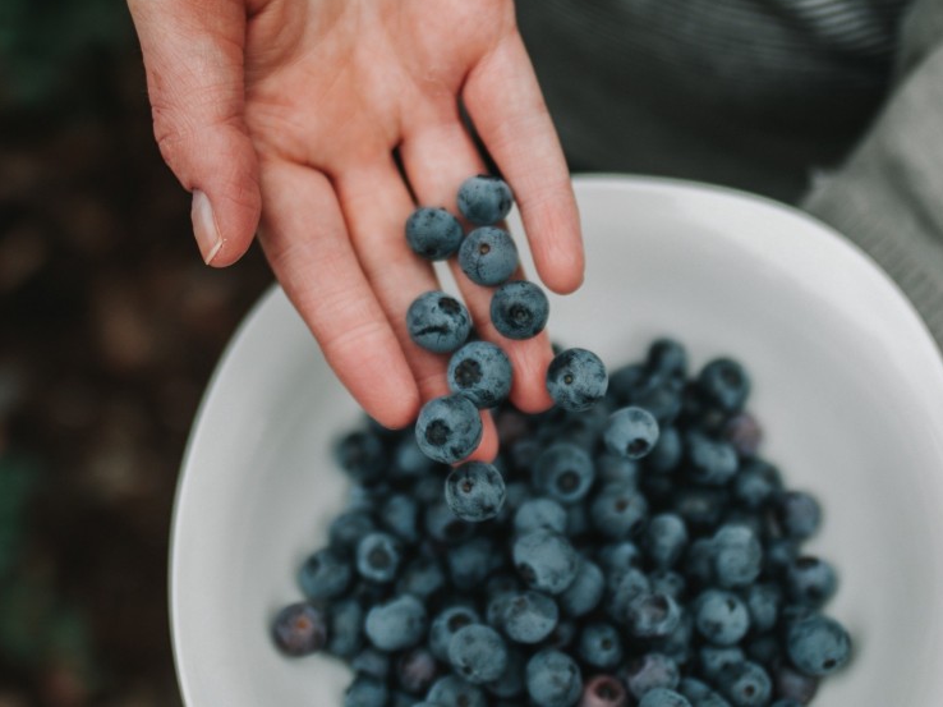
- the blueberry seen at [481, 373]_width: 1.5 cm.
